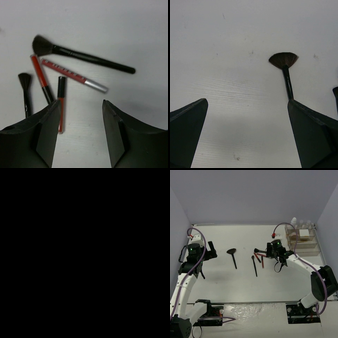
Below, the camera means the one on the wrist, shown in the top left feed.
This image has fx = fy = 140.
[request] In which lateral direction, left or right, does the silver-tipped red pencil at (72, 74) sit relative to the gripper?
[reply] Left.
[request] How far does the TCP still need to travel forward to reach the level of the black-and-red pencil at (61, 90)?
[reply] Roughly 0.070 meters.
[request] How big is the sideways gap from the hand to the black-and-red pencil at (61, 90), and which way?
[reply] Left: 0.035 meters.
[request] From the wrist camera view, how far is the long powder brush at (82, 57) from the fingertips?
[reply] Roughly 0.114 meters.
